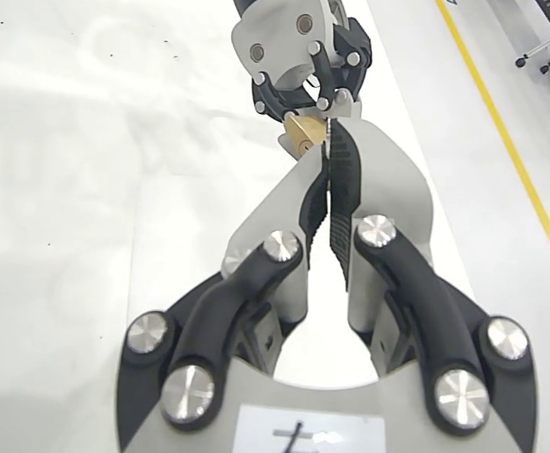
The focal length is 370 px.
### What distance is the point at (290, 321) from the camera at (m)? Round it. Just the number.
0.09

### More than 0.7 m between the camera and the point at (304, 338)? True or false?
false

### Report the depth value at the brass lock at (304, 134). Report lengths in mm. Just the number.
217

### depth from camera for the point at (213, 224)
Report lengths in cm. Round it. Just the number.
37

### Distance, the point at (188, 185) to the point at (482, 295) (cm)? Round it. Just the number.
143

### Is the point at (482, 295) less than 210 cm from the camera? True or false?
true

